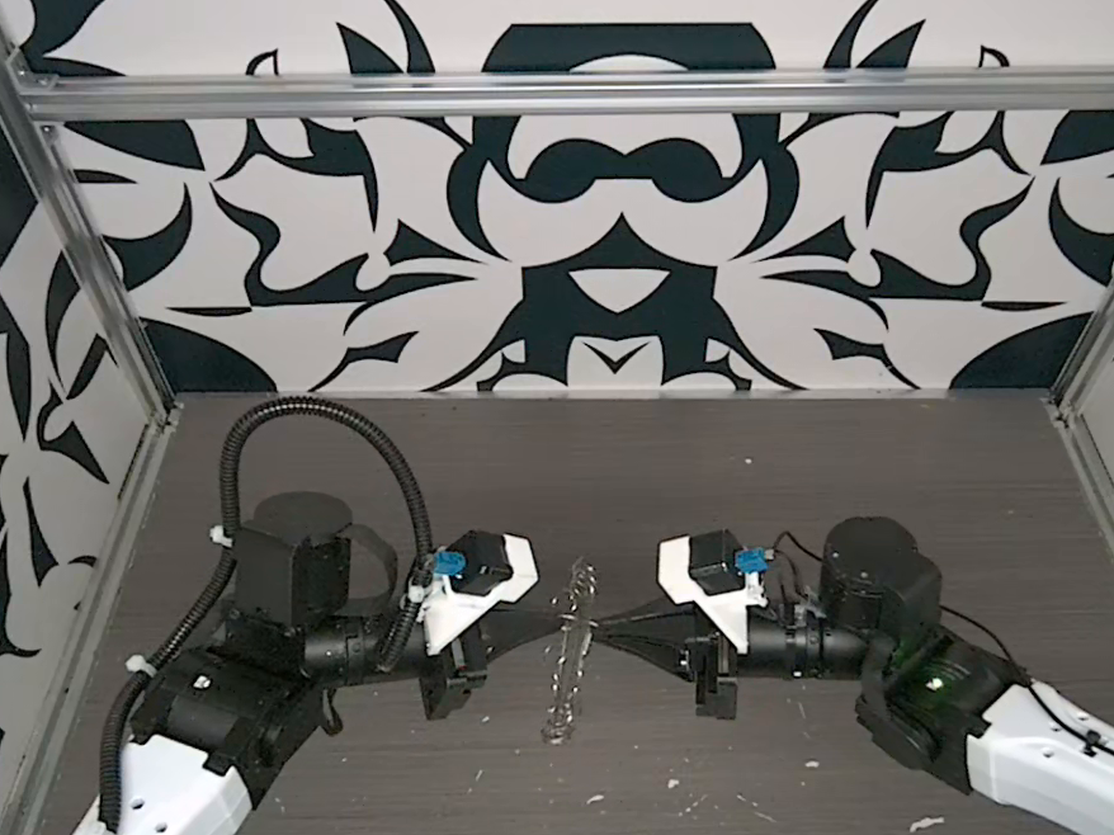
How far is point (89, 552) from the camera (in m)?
1.122
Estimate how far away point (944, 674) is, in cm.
60.3
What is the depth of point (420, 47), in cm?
92.6
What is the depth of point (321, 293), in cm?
114.4
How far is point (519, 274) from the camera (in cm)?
114.0
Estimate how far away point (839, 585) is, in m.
0.593
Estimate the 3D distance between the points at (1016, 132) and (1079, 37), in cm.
10.0
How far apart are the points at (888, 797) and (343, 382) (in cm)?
82.1
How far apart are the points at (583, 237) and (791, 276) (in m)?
0.252
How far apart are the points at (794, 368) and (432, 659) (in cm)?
76.7
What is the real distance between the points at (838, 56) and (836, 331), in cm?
36.1
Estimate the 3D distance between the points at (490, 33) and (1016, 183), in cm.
59.1
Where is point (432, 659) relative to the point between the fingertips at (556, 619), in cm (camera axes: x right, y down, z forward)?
-7.9, 1.7, -6.6
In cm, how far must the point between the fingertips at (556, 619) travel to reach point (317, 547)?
19.8
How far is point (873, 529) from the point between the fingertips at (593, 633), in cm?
20.6
